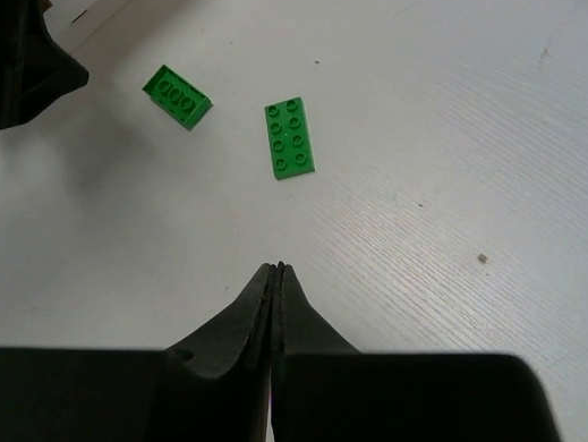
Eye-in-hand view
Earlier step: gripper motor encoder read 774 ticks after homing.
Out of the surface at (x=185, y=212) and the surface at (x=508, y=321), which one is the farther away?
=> surface at (x=185, y=212)
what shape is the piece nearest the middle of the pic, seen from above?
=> Rectangular, with round studs
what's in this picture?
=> Two green toy building bricks on a pale surface, with a dark gripper at the bottom edge.
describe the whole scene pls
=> A camera looks down at a whitish surface with a few small dark specks on it. Two green toy bricks lie in the upper left half, one stud side up and the other tilted at an angle. Black gripper parts come in from the bottom, and another dark shape pokes in at the top left.
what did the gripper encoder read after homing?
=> 774 ticks
